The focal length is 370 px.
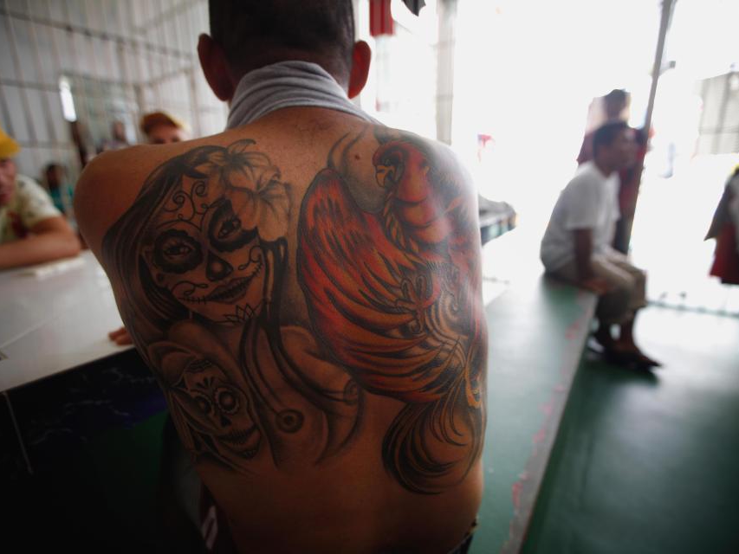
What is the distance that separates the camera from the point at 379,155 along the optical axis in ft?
1.97

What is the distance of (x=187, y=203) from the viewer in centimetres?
55

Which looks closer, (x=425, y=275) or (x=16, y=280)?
(x=425, y=275)

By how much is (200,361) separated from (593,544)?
4.50ft

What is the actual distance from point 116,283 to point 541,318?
1870mm

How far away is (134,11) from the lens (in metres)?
3.96

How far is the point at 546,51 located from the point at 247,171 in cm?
352

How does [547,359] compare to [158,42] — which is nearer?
[547,359]

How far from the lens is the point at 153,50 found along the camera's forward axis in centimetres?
319

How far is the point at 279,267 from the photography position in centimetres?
54

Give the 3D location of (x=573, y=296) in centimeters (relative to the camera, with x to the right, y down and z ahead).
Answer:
(121, 11, 219)

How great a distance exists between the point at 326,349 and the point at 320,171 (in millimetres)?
274

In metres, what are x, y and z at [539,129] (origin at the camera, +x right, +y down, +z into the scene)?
(1.57, -1.36, 3.42)

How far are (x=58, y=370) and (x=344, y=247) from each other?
2.26ft

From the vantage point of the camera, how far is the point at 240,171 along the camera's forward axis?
56 cm

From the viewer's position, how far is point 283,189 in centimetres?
56

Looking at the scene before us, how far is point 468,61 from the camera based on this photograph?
132 inches

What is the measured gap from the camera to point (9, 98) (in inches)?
144

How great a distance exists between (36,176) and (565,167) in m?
5.15

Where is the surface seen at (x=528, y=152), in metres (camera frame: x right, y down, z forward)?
(1.59, -1.24, 3.71)

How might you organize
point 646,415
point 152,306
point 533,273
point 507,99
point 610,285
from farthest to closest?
point 507,99 → point 533,273 → point 610,285 → point 646,415 → point 152,306

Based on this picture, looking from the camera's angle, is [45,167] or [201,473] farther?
[45,167]

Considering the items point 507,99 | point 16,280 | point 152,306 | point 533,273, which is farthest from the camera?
point 507,99
